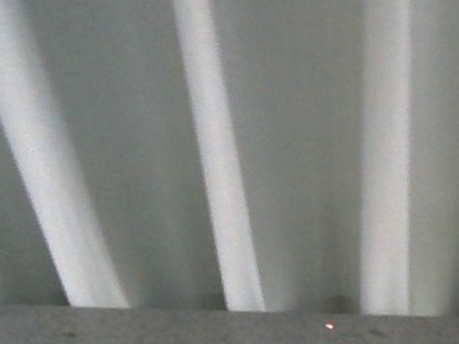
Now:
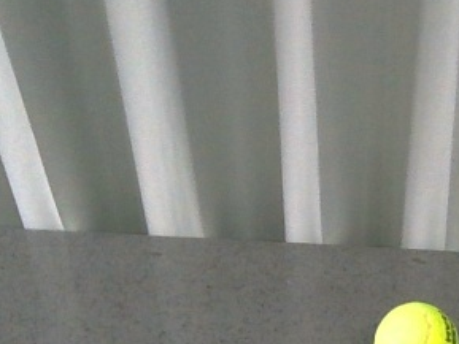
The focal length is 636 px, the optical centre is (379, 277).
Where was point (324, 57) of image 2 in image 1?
[247, 109]
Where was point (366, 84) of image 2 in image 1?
[303, 134]
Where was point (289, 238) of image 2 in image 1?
[229, 305]
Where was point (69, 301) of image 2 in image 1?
out of view
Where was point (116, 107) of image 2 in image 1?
[11, 165]
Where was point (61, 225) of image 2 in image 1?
out of view
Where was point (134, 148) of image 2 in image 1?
[37, 211]
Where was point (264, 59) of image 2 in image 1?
[177, 109]
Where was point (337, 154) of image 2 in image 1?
[274, 215]
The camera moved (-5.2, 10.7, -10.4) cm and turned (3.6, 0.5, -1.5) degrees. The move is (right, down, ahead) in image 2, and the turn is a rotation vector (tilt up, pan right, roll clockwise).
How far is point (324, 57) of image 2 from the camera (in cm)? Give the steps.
Match in image 1: (247, 109)
Lens distortion: small
Corrected for the turn = (247, 109) rotated by (-3.6, -0.5, 1.5) degrees = (247, 147)
Disparity in y = 147 - 57 = 90 px
Pixels from centre = 147 - 277 = -130 px
Depth = (focal length * move down - pixels from centre * move ahead) / disparity = (636 * 10.7 - (-130) * (-10.4)) / 90 = (6805.2 - 1352) / 90 = 5453.2 / 90 = 60.6 cm
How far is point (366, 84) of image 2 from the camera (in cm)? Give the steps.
Match in image 1: (303, 134)
Lens distortion: small
Corrected for the turn = (303, 134) rotated by (-3.6, -0.5, 1.5) degrees = (302, 173)
Disparity in y = 173 - 84 = 89 px
Pixels from centre = 173 - 277 = -104 px
Depth = (focal length * move down - pixels from centre * move ahead) / disparity = (636 * 10.7 - (-104) * (-10.4)) / 89 = (6805.2 - 1081.6) / 89 = 5723.6 / 89 = 64.3 cm
